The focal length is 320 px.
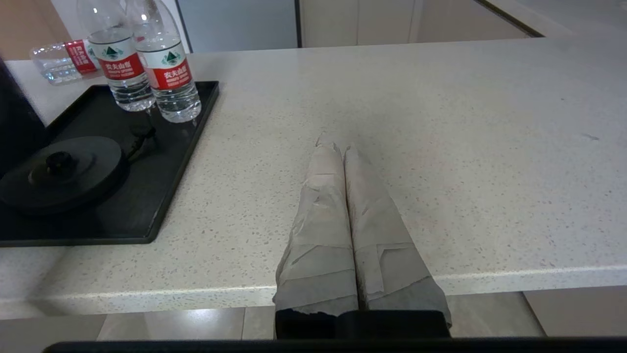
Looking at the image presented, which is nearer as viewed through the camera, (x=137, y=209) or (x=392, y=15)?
(x=137, y=209)

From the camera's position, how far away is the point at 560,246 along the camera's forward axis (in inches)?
11.90

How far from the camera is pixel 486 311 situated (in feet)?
3.492

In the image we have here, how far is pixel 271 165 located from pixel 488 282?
0.273 meters

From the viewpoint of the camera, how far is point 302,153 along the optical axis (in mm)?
423

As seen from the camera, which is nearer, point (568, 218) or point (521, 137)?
point (568, 218)

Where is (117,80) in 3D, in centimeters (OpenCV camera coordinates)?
(-31.2, -15.5, 49.7)

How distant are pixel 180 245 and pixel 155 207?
2.69 inches

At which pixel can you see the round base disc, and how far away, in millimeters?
(63, 171), 392 millimeters

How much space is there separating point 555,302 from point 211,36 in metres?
1.787

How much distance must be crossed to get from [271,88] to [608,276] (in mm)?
504

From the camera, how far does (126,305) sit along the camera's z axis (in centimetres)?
30.6

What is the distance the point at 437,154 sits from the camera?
1.332ft

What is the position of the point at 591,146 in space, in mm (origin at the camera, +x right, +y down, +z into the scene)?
(364, -41, 402)

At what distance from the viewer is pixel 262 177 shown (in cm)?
39.4

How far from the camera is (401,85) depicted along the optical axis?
0.542m

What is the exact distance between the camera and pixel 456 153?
0.405m

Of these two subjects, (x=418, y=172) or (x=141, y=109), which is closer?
(x=418, y=172)
